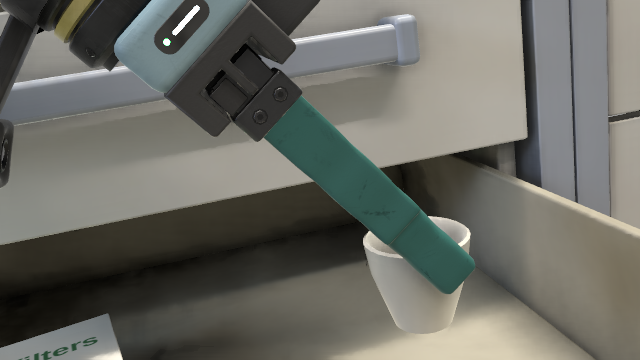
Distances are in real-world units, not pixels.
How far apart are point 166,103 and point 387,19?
145mm

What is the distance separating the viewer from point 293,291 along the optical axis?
0.481 meters

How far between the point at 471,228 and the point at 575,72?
0.144 meters

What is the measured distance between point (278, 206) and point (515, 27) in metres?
0.300

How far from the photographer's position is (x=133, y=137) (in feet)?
1.174

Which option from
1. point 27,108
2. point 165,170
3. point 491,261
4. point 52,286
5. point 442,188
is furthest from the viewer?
point 52,286

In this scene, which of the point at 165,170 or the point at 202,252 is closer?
the point at 165,170

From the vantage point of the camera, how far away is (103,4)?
170 millimetres

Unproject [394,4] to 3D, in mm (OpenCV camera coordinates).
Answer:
(48, -113, 374)

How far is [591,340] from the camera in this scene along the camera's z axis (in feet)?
1.115

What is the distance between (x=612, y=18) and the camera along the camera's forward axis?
0.410 meters

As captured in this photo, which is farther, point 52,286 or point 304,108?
point 52,286

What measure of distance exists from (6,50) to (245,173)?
8.01 inches

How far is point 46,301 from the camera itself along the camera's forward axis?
1.763ft

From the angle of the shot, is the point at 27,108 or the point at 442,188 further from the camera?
the point at 442,188

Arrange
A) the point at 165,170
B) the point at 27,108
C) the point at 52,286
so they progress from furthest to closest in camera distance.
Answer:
the point at 52,286 → the point at 165,170 → the point at 27,108

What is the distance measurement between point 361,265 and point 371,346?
131 millimetres

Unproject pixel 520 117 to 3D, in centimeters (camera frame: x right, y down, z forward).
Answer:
(14.2, -4.4, 41.2)

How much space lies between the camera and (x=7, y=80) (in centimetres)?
18.7

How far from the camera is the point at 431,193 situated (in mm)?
548

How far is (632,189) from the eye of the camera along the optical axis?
0.447m

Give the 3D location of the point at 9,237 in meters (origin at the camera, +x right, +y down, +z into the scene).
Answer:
(-0.190, 0.035, 0.356)

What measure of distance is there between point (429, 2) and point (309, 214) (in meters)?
0.288
